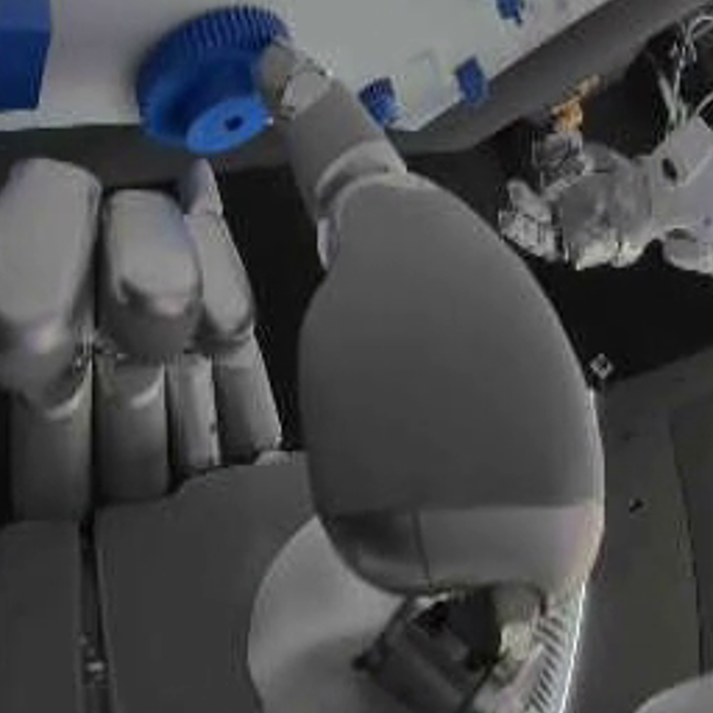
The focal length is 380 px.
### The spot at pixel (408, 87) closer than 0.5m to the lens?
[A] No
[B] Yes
B

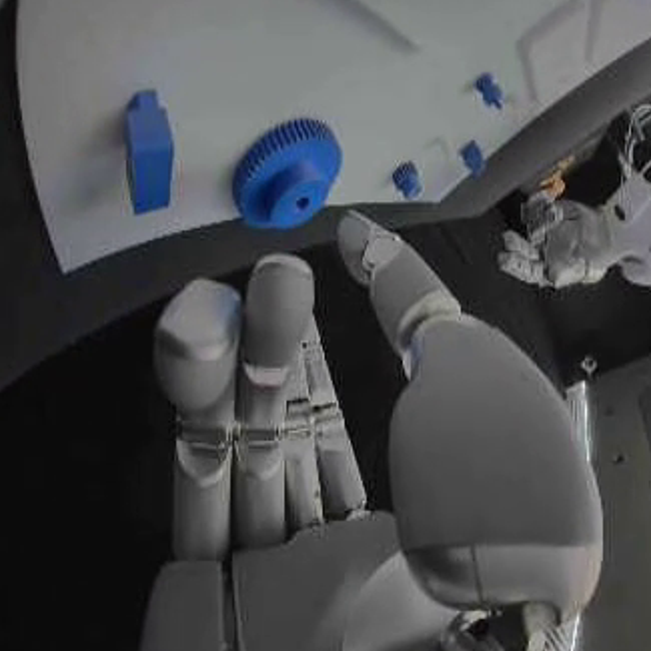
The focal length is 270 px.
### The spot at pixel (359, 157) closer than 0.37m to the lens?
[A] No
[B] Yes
B

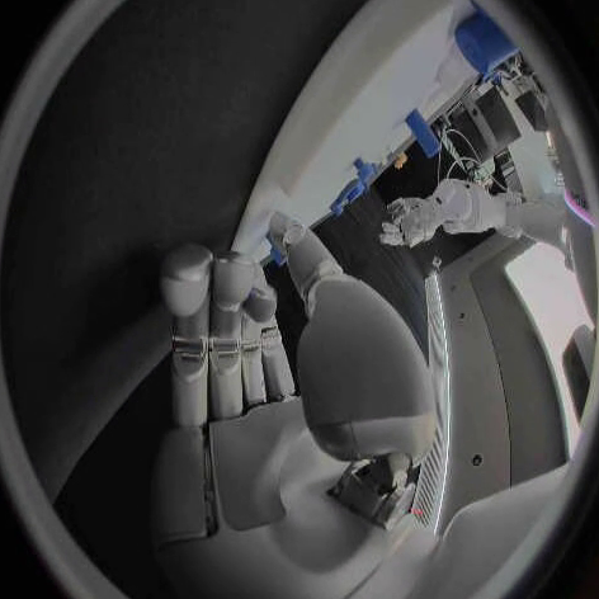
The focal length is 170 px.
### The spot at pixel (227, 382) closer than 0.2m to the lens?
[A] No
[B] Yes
B

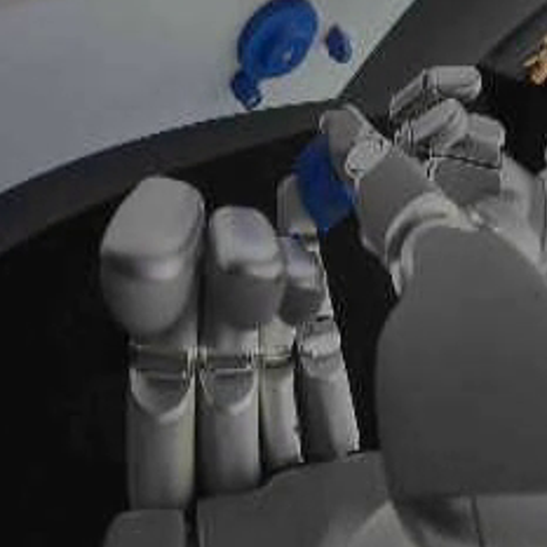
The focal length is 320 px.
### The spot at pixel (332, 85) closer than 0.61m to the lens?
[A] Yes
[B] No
A

